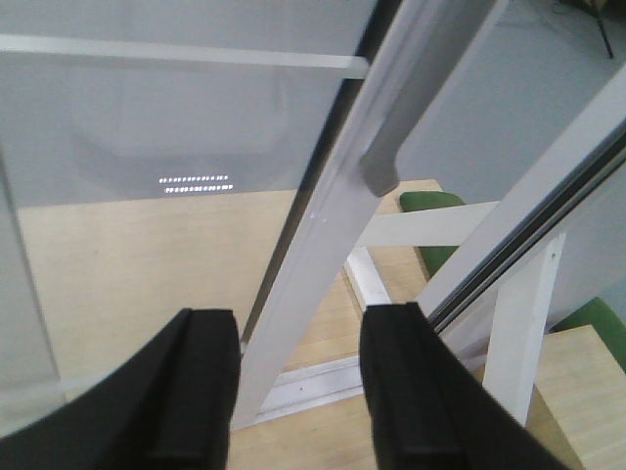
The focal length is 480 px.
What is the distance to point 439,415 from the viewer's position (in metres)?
0.079

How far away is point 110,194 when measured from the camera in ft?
1.190

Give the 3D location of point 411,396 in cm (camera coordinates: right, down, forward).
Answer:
(1.9, 3.1, 8.4)

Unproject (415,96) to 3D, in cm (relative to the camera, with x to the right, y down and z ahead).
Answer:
(7.5, -7.9, 32.6)

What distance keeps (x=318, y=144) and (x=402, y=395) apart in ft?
1.040

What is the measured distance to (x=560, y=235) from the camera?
64.8 centimetres

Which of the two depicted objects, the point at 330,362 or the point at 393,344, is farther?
the point at 330,362

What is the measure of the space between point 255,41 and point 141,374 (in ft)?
0.833

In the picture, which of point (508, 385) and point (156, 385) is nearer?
point (156, 385)

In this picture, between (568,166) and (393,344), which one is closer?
(393,344)

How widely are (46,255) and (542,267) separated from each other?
0.618 metres

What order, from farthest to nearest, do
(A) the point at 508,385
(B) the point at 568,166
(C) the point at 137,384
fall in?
(A) the point at 508,385
(B) the point at 568,166
(C) the point at 137,384

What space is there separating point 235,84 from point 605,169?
47.8cm

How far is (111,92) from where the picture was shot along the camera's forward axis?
0.975 feet

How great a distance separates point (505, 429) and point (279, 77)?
0.283 meters

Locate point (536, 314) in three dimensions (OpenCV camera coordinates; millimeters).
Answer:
(337, 145, 705)

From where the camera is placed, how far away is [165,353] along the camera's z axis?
0.307ft

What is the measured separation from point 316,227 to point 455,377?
378 millimetres

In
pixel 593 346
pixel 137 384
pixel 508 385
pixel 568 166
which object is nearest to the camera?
pixel 137 384

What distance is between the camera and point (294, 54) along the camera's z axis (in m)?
0.315

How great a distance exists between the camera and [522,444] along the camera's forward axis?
0.235 ft

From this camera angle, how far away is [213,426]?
3.16 inches

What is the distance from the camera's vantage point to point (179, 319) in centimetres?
11.2
